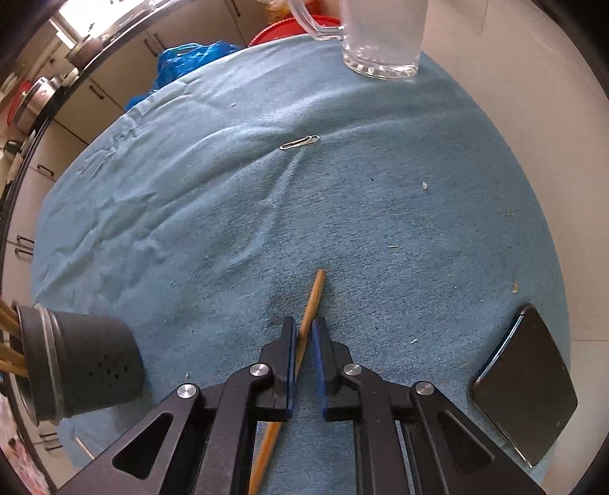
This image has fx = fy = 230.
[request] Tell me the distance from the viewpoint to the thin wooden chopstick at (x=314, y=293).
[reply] 0.128m
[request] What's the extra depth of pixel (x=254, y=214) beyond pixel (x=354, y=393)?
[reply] 0.076m
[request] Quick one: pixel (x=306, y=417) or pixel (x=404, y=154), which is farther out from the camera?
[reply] pixel (x=404, y=154)
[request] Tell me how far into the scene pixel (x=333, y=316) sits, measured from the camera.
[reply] 0.126m
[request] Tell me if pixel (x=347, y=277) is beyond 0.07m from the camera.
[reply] yes
